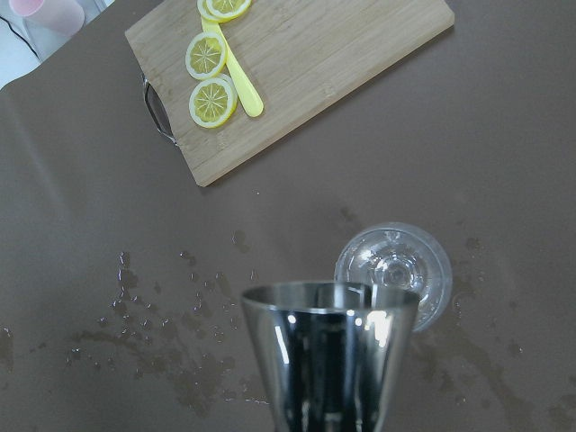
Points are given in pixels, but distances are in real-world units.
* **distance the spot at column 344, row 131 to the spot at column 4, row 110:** 51.7 cm
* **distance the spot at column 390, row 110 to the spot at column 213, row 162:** 20.6 cm
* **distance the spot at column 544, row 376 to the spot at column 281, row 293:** 27.6 cm
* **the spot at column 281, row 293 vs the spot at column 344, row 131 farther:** The spot at column 344, row 131
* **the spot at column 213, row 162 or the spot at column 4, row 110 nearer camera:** The spot at column 213, row 162
